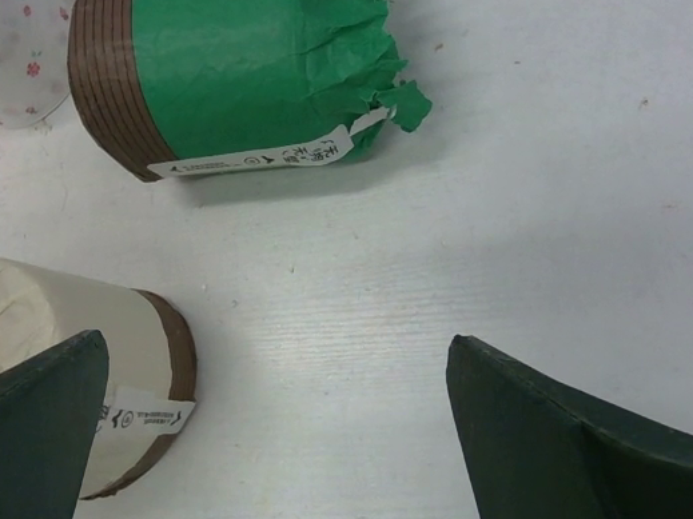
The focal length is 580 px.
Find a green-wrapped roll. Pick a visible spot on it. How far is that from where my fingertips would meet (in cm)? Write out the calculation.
Where the fingertips would meet: pixel (275, 344), depth ≈ 14.9 cm
Green-wrapped roll: pixel (238, 63), depth ≈ 24.5 cm
Forward = object depth - fingertip depth = 24.5 - 14.9 = 9.6 cm
Right of the fingertips ≈ -1.8 cm
Down from the fingertips ≈ -10.7 cm
Total distance = √(forward² + right² + down²) = √(9.6² + (-1.8)² + (-10.7)²) = 14.5 cm
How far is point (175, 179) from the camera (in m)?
0.36
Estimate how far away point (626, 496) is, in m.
0.07
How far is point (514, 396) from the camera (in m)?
0.10
